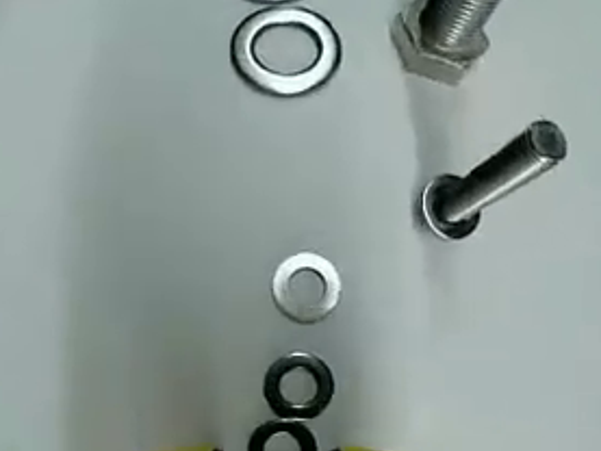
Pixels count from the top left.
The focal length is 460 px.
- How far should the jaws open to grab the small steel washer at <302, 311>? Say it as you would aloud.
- two centimetres
